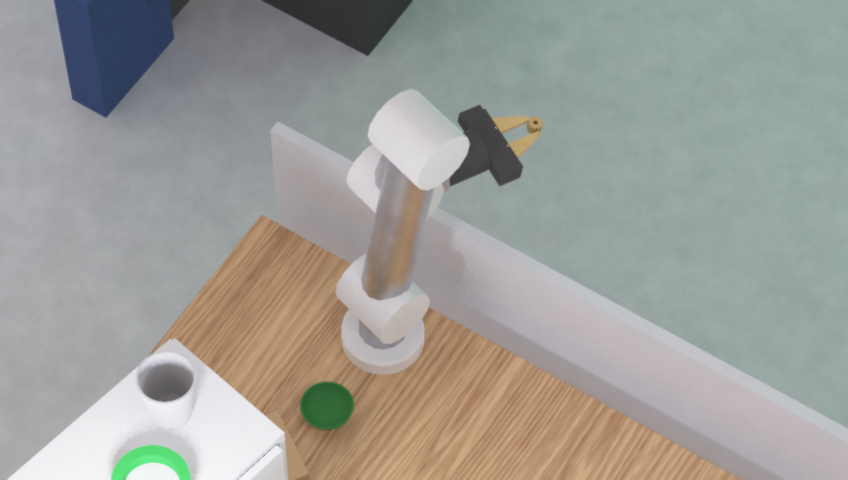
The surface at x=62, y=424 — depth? 484 centimeters
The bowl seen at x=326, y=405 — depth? 384 centimeters
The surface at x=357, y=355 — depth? 385 centimeters
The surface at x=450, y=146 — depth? 348 centimeters
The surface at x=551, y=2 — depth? 538 centimeters
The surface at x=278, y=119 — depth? 522 centimeters
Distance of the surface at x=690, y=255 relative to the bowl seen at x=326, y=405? 141 centimeters
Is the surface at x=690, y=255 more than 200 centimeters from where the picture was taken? yep
